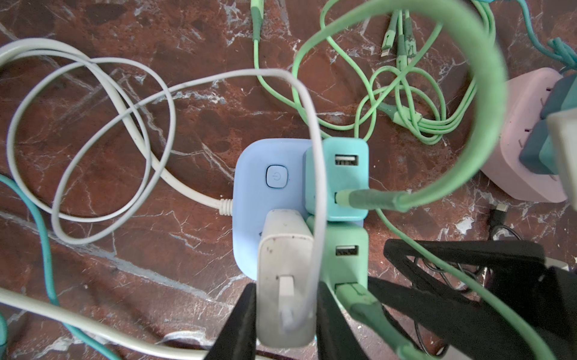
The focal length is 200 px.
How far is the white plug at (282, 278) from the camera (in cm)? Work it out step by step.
Actual span ≈ 2.1 cm
Edge pixels: (257, 278), (308, 278)
Span in the image = 308 - 257 = 51 px
Distance from the camera = focal length × actual span / span in the image = 200 × 2.1 / 51 = 8.2 cm
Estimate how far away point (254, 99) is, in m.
0.172
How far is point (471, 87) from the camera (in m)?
0.196
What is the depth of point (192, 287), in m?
0.166
